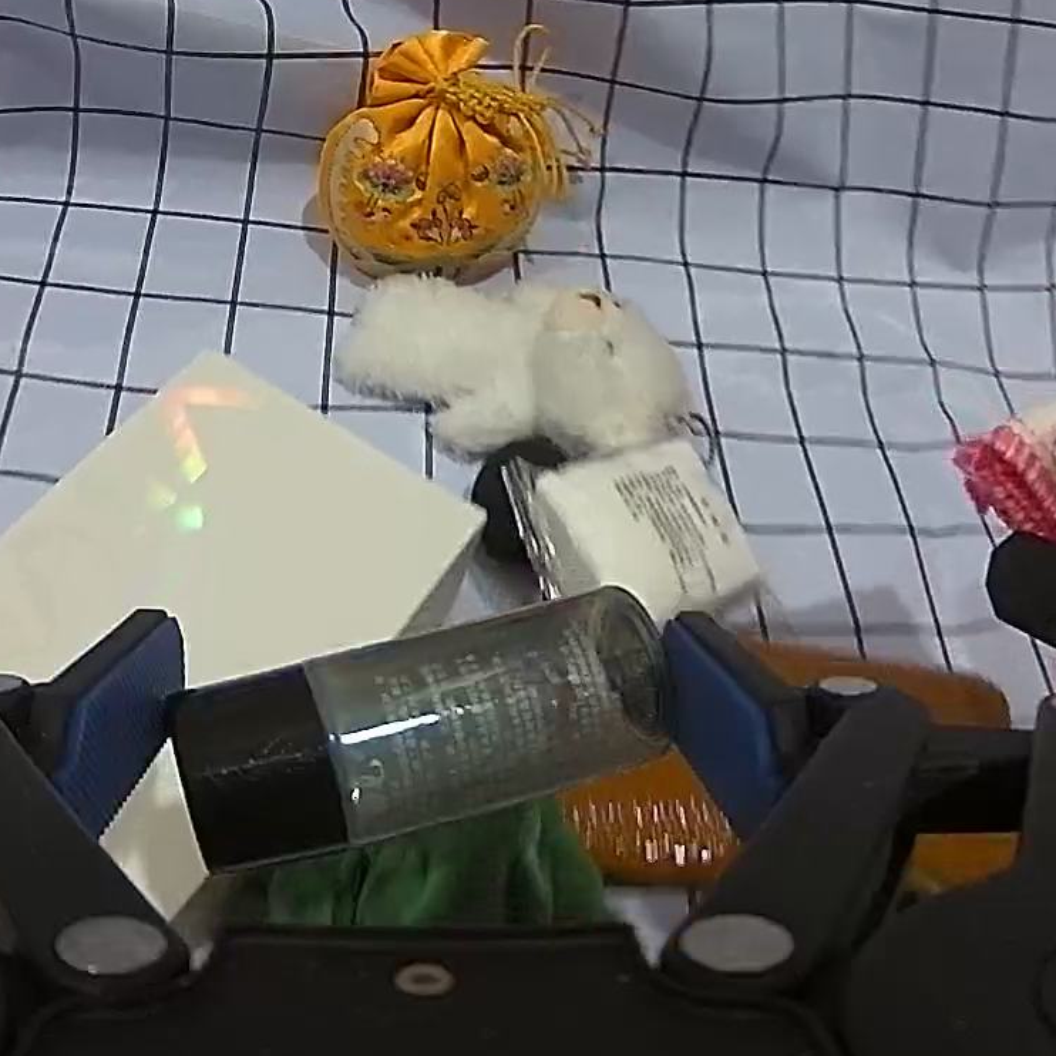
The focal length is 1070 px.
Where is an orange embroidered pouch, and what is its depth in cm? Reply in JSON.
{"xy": [439, 180], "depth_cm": 35.3}
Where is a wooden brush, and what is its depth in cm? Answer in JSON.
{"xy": [642, 814], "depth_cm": 25.0}
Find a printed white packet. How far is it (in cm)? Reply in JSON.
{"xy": [656, 527], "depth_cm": 27.7}
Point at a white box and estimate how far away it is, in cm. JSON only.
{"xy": [194, 554], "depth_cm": 24.7}
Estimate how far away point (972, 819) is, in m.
0.082
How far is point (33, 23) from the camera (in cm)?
32.9
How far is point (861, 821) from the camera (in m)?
0.072
